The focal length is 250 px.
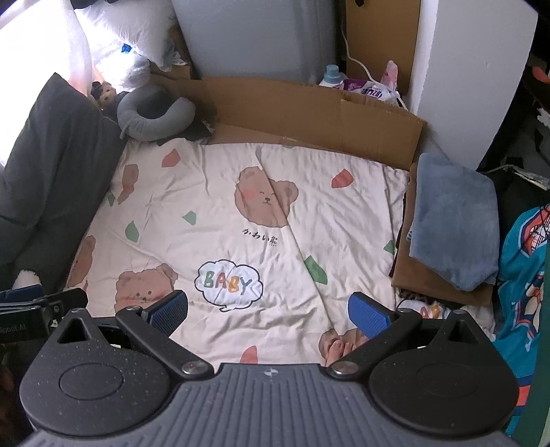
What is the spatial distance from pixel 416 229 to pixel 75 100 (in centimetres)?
110.6

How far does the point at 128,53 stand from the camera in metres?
0.680

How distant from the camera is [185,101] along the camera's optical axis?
0.841m

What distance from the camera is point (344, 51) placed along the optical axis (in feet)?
2.421

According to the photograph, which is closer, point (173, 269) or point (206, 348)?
point (206, 348)

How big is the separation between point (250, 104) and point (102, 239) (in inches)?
27.65

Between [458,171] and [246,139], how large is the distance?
708 millimetres

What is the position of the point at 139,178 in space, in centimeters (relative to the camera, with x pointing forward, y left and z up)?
(81.5, 47.7, 20.3)

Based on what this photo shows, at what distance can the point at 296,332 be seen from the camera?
0.554 metres

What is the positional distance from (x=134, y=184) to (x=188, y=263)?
1.323 feet

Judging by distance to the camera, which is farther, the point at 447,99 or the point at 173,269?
the point at 173,269

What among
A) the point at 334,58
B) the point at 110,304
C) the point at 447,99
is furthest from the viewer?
the point at 334,58

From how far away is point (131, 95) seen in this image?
2.572ft

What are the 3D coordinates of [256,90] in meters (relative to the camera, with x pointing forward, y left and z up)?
(0.742, 0.054, 0.472)

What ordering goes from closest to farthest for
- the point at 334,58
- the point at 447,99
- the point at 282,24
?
the point at 447,99, the point at 282,24, the point at 334,58

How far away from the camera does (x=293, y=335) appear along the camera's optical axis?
55.3cm

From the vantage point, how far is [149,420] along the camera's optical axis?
1.43 inches

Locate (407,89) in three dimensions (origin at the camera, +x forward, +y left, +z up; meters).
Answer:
(0.718, -0.486, 0.524)

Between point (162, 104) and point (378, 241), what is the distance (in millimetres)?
912

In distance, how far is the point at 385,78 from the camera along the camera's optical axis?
2.270 ft

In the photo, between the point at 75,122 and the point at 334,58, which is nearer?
the point at 75,122

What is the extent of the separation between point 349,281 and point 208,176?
539 millimetres

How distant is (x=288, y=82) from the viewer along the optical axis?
670mm
